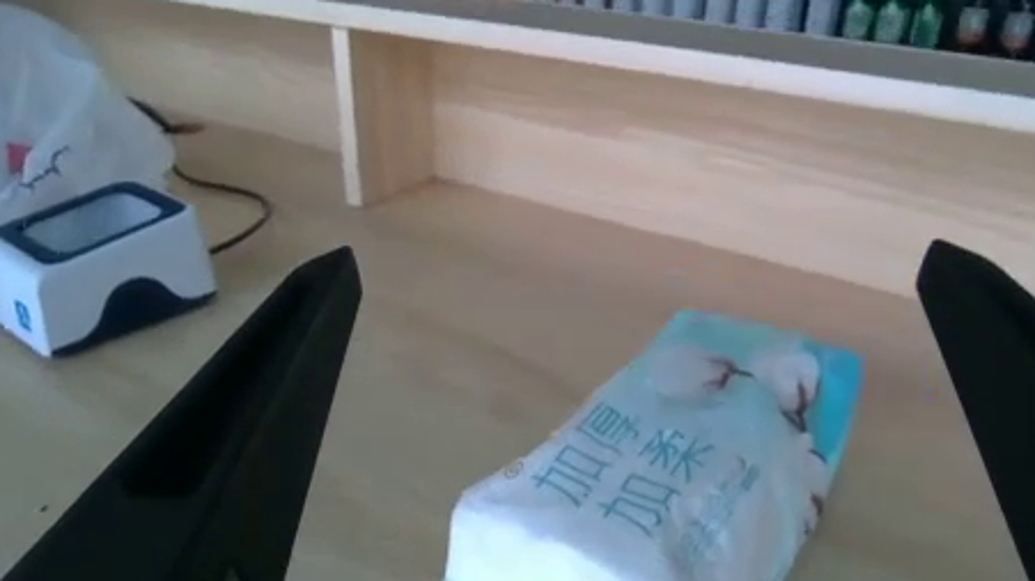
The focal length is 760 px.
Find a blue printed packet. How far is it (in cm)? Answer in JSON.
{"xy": [629, 538], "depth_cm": 27.6}
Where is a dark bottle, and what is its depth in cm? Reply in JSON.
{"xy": [1022, 17], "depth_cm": 167.7}
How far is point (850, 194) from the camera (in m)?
0.538
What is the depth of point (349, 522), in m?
0.364
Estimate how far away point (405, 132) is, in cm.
70.0
